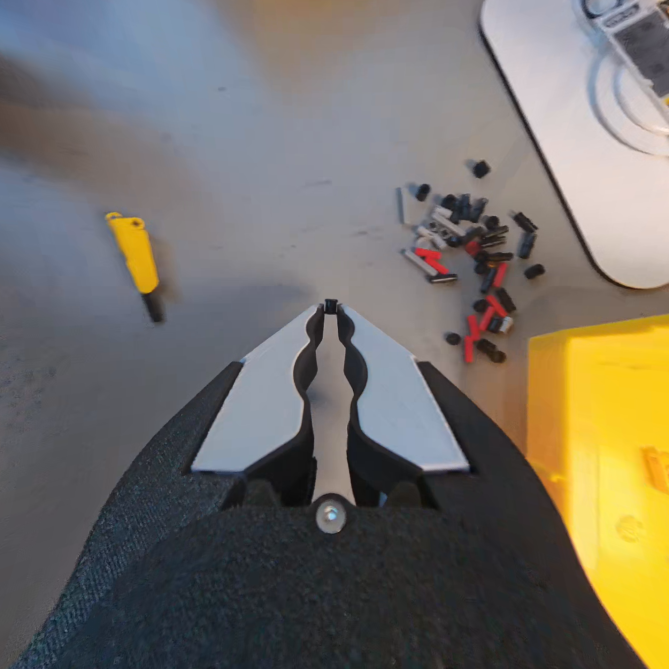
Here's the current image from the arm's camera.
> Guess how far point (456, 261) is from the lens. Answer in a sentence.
Looking through the camera, point (456, 261) is about 18.1 centimetres away.
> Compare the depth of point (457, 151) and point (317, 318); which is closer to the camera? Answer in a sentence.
In the comparison between point (457, 151) and point (317, 318), the closer to the camera is point (317, 318).
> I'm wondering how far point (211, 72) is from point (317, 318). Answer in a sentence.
Point (211, 72) lies at a distance from point (317, 318) of about 20.5 centimetres.
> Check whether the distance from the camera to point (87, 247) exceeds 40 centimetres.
nope
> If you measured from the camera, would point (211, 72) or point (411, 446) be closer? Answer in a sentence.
Measured from the camera, the closer of point (211, 72) and point (411, 446) is point (411, 446).
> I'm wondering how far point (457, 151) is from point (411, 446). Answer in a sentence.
The distance separating point (411, 446) and point (457, 151) is roughly 20.2 centimetres.
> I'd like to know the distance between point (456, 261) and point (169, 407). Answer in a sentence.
The straight-line distance between point (456, 261) and point (169, 407) is 20.3 centimetres.
